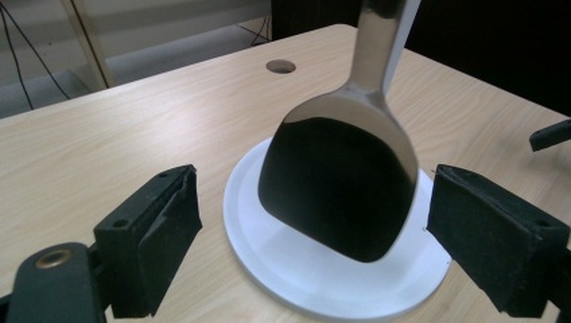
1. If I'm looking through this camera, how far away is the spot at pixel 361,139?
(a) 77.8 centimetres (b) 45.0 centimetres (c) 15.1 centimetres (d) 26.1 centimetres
(c) 15.1 centimetres
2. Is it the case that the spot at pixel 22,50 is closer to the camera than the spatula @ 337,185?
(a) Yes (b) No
(b) No
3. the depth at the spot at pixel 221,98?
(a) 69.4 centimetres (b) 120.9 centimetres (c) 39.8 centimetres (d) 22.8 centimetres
(c) 39.8 centimetres
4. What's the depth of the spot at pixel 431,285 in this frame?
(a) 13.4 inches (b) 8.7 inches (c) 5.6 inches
(b) 8.7 inches
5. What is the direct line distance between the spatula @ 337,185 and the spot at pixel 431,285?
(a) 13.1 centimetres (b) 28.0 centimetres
(a) 13.1 centimetres
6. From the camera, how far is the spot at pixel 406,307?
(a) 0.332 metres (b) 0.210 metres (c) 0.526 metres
(b) 0.210 metres
